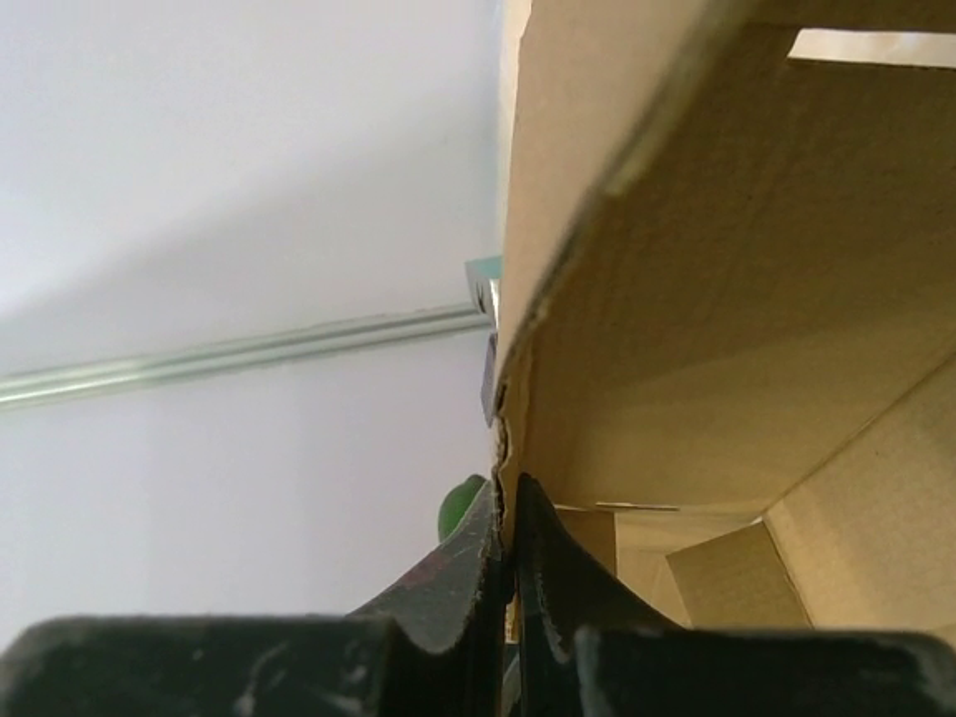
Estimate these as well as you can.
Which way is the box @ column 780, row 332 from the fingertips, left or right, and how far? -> 5.5cm to the right
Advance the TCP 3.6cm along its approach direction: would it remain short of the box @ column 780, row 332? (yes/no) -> no
